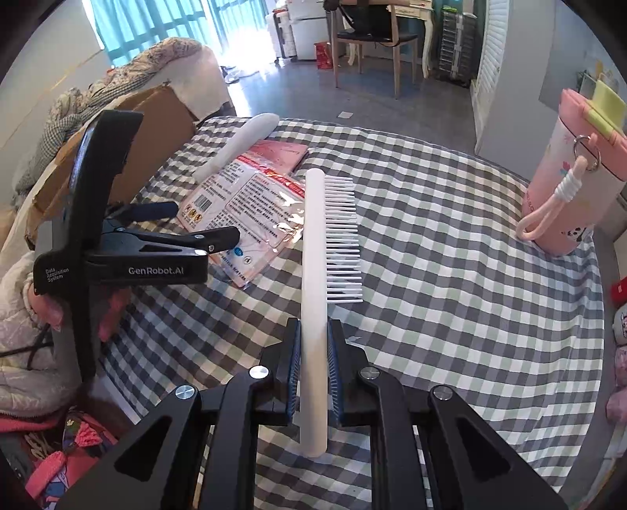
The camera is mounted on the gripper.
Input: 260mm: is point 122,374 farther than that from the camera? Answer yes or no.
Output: no
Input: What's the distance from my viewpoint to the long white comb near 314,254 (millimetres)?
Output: approximately 135mm
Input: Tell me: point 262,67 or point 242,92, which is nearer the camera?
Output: point 242,92
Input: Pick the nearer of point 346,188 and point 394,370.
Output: point 394,370
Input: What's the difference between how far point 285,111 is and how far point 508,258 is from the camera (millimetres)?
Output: approximately 1119mm
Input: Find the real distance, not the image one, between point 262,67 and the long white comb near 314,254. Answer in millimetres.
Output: approximately 2820mm
